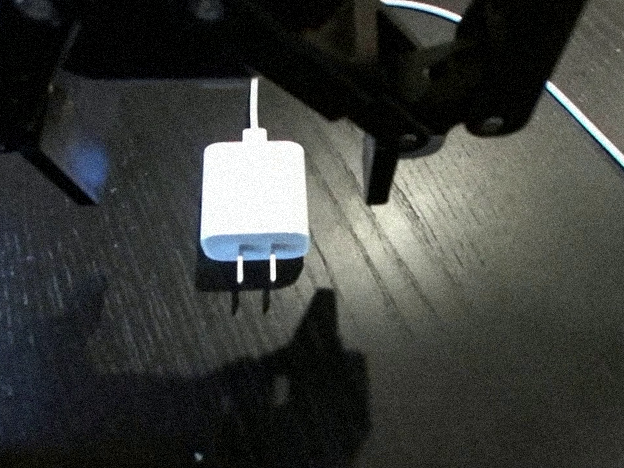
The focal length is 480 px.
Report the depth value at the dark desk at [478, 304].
The depth of the dark desk at [478, 304] is 206 millimetres.
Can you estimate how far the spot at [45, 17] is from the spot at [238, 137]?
The spot at [238, 137] and the spot at [45, 17] sit about 168 millimetres from each other.
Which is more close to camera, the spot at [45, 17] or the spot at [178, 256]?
In this photo, of the spot at [45, 17] and the spot at [178, 256], the one closer to the camera is the spot at [45, 17].
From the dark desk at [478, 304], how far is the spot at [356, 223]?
The 3D distance between the dark desk at [478, 304] and the spot at [356, 223] comes to 64 millimetres.
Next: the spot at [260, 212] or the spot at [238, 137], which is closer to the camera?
For the spot at [260, 212] versus the spot at [238, 137], closer to the camera is the spot at [260, 212].
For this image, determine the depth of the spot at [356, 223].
The depth at the spot at [356, 223] is 221 millimetres.
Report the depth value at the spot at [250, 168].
From the lens, the spot at [250, 168] is about 203 millimetres away.
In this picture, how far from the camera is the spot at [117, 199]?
The spot at [117, 199] lies at roughly 222 millimetres from the camera.
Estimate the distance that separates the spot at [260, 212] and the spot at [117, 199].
The distance from the spot at [260, 212] to the spot at [117, 199] is 73 millimetres.
